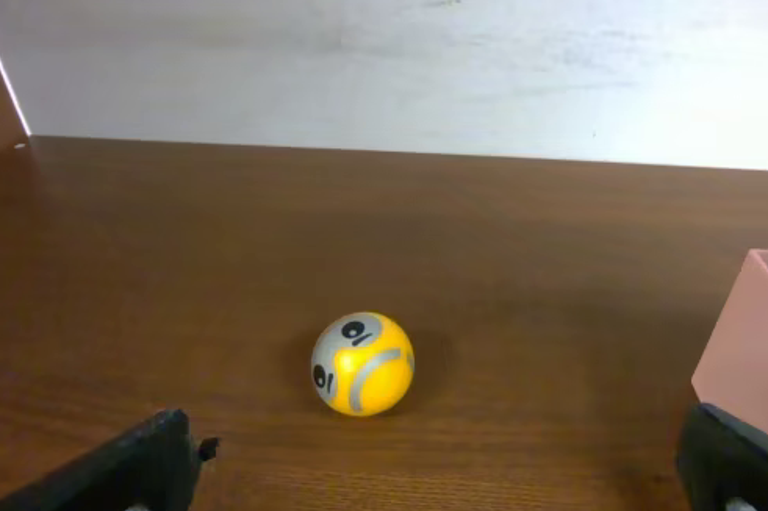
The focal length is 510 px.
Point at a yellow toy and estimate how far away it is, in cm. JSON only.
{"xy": [363, 353], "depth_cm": 27.4}
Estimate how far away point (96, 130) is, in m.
0.633
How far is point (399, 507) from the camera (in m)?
0.253
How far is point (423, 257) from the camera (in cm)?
43.6
